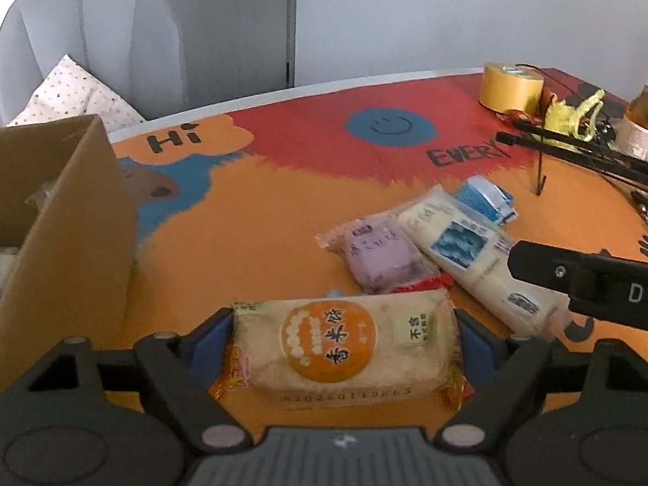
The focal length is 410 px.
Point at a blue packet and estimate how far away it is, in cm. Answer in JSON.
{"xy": [486, 200], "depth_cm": 27.1}
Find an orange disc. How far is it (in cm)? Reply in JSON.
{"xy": [343, 349], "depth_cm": 12.2}
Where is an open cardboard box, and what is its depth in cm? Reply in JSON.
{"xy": [45, 236], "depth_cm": 12.0}
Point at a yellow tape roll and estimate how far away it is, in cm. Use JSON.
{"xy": [511, 87], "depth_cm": 44.4}
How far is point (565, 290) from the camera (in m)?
0.147
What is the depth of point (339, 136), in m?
0.387
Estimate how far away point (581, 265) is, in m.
0.137
